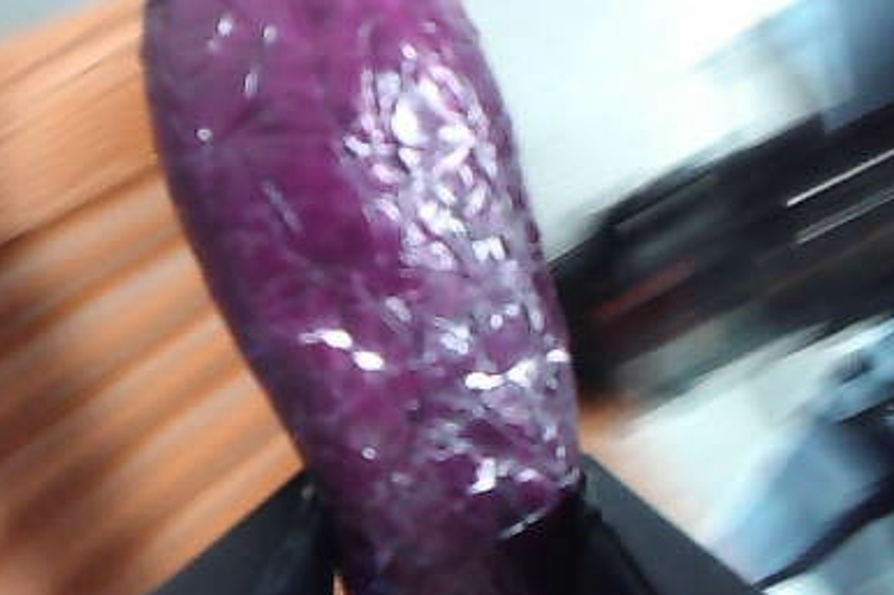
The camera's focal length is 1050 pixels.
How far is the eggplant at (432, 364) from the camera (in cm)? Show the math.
Real size ≈ 3.1 cm
Opposite edges: (280, 422), (560, 317)
Size in pixels = √((560 − 280)² + (422 − 317)²) = 299 px
Depth = focal length × real size / size in pixels = 1050 × 3.1 / 299 = 10.9 cm
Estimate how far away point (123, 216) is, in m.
0.31
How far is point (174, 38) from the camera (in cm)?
9.3
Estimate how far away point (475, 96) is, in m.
0.10
